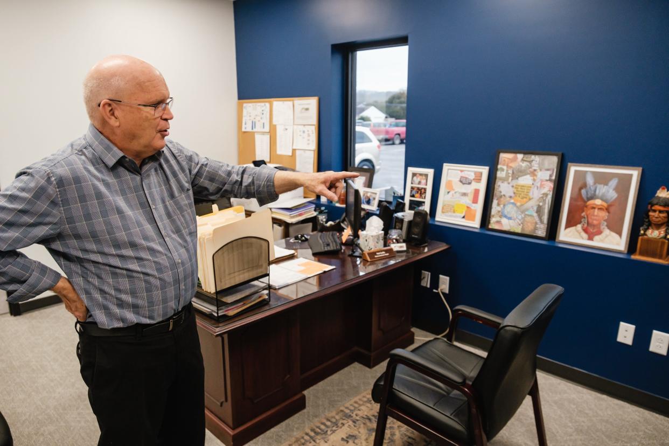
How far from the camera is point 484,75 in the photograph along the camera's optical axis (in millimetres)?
2820

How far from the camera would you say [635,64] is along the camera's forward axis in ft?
7.58

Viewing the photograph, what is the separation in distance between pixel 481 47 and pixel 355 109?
130cm

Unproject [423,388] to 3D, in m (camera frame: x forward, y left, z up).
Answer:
(1.81, -0.37, -0.68)

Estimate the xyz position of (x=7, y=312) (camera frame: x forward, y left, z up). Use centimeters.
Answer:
(364, 269, -73)

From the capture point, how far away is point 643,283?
234cm

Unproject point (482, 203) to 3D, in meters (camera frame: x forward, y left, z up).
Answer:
(2.93, -0.98, 0.13)

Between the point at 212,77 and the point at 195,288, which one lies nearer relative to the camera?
the point at 195,288

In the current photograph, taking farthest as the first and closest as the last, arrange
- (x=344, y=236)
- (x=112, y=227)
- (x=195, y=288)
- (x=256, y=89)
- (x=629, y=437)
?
(x=256, y=89)
(x=344, y=236)
(x=629, y=437)
(x=195, y=288)
(x=112, y=227)

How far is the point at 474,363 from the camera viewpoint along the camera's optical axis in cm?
199

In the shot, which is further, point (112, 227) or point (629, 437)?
point (629, 437)

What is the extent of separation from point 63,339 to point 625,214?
12.2 feet

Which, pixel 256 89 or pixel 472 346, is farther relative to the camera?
pixel 256 89

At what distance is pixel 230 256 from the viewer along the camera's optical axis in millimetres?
1817

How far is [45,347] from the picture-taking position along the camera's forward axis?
308 cm

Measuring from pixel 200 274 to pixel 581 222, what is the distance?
2119 millimetres

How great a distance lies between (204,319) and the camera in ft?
6.13

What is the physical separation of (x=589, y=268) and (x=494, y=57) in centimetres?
139

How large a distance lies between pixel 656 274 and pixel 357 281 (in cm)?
155

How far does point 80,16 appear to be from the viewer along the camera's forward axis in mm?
3584

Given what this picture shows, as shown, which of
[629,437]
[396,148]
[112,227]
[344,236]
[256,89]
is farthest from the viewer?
[256,89]

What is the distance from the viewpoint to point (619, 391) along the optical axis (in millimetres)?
2504

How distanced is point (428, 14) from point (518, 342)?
242cm
